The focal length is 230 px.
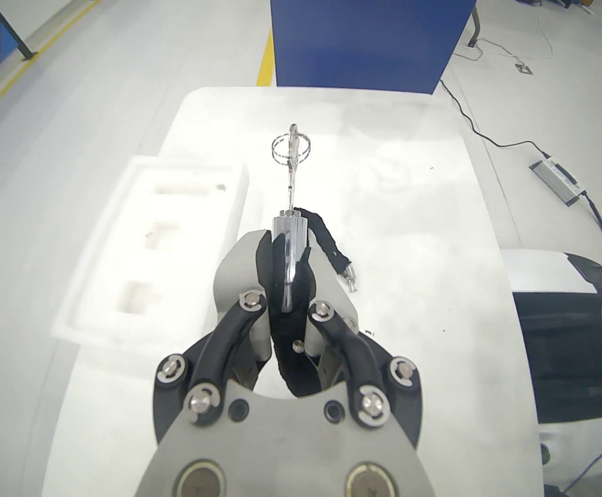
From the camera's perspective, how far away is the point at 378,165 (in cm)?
40.3

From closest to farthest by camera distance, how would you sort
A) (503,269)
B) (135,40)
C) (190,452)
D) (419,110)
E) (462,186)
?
(190,452), (503,269), (462,186), (419,110), (135,40)

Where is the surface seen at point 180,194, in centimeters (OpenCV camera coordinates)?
(-16.9, -9.2, 34.9)

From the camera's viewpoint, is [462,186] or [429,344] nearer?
[429,344]

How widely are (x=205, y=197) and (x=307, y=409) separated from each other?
0.338m

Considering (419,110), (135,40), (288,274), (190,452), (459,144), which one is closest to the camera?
(190,452)

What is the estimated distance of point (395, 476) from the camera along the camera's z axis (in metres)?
0.047

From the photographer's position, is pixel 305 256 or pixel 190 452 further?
pixel 305 256

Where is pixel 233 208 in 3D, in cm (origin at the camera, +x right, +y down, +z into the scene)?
(-8.1, -6.6, 33.4)

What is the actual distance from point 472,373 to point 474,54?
8.380 feet

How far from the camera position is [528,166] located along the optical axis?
1.166 meters

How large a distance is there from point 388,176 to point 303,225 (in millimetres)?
347

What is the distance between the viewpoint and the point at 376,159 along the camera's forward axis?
409 millimetres

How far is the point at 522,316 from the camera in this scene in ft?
1.855

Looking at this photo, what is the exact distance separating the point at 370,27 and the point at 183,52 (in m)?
1.979

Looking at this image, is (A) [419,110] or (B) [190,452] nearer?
(B) [190,452]

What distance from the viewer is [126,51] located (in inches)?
69.26

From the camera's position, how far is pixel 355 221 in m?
0.358

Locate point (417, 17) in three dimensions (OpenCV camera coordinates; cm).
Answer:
(25.6, -46.5, 40.3)

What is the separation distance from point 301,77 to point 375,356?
650mm

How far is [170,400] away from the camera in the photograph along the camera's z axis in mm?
65

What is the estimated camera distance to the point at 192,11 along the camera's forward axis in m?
2.019

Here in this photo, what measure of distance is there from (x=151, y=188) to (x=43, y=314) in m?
1.096
